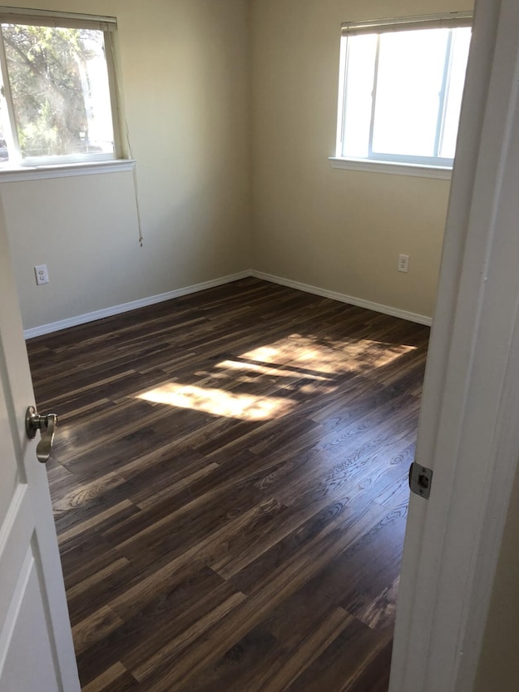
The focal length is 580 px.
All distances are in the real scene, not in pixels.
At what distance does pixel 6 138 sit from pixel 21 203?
38 centimetres

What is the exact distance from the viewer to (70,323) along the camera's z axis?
4004mm

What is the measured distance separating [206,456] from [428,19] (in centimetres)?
284

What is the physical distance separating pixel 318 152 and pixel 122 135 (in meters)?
1.41

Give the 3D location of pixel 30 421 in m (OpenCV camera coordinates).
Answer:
(-0.42, 0.14, 1.04)

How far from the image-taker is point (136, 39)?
3782 millimetres

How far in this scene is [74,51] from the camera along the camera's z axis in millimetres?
3570

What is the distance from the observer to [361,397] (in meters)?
3.06

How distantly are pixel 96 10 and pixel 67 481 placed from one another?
2.88m

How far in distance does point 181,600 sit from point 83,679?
358 millimetres

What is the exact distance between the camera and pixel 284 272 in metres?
4.90

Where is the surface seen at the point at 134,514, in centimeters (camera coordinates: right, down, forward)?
(-48, 64, 220)

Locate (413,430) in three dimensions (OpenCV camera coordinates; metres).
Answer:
(0.73, 0.40, 2.74)

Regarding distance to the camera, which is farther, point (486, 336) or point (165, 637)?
point (165, 637)

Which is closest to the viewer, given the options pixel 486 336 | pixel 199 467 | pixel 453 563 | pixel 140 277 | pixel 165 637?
pixel 486 336

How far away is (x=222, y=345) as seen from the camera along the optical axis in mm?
3704

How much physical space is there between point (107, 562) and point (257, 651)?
617 millimetres

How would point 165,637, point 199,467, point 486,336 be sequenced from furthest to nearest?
point 199,467, point 165,637, point 486,336

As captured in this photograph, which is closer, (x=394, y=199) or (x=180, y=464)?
(x=180, y=464)

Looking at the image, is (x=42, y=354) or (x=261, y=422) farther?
(x=42, y=354)

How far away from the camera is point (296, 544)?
6.72 ft

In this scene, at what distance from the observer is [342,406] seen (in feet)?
9.73

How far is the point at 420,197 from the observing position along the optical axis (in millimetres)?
3773
